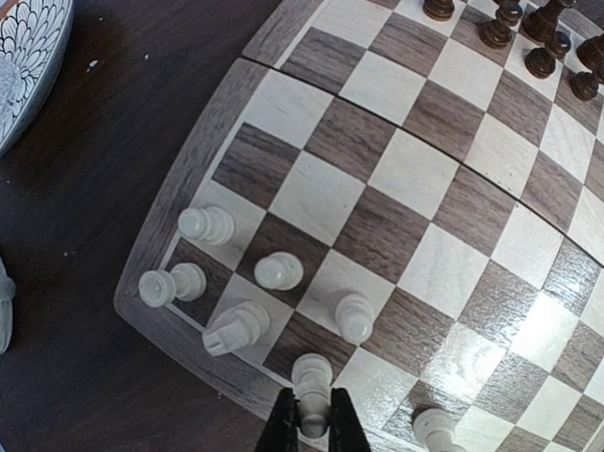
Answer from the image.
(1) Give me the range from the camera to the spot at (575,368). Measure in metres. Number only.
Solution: 0.107
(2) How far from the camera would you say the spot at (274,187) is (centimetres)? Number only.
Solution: 13.5
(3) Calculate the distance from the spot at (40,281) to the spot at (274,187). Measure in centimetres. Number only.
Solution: 19.8
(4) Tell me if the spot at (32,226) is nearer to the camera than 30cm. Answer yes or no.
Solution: yes
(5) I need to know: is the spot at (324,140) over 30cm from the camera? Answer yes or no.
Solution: no
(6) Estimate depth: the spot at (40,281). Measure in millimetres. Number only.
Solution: 185
